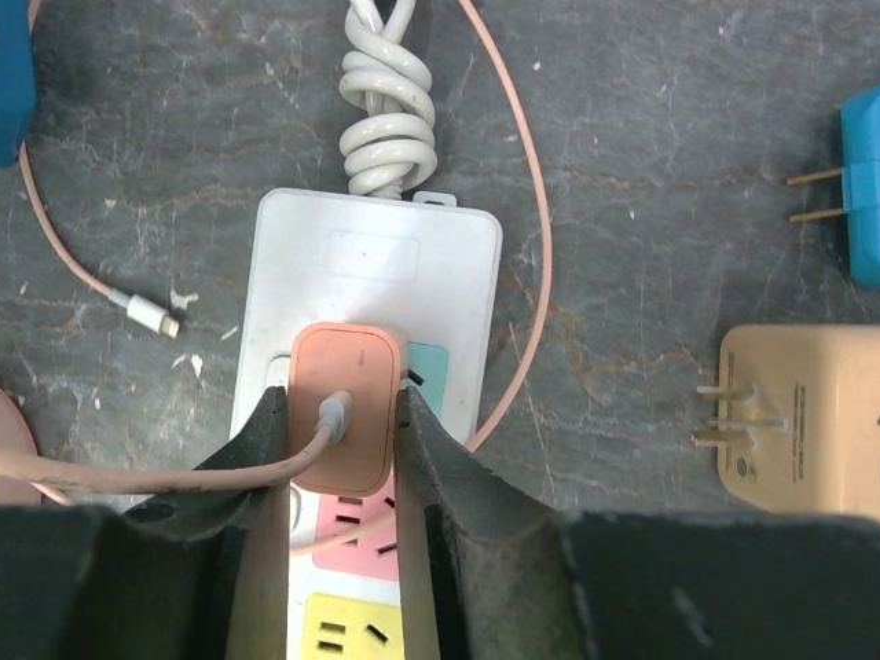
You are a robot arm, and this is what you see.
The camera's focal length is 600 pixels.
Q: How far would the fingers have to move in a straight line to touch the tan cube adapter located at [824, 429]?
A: 4.9 in.
